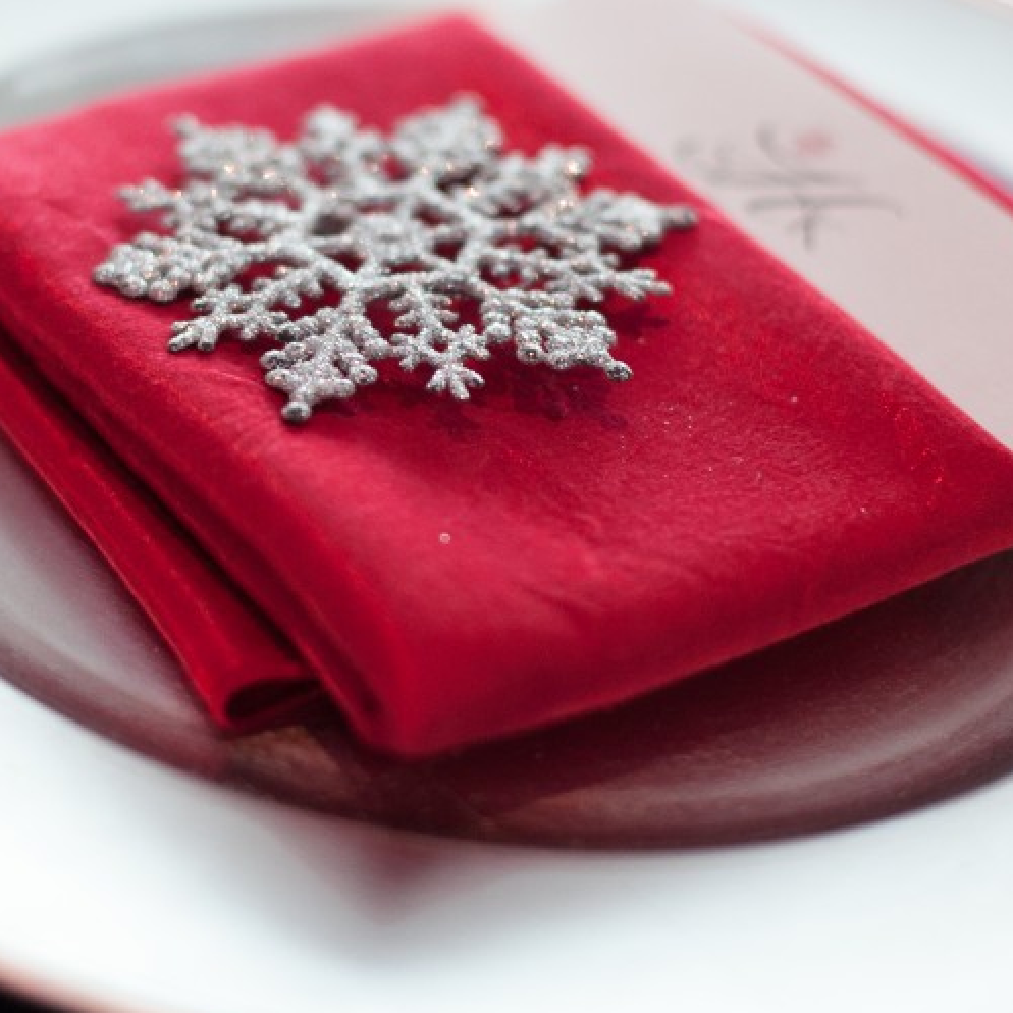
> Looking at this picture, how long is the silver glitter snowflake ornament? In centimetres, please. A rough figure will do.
roughly 9 cm
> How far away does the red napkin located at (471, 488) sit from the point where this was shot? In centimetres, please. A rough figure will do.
roughly 39 cm
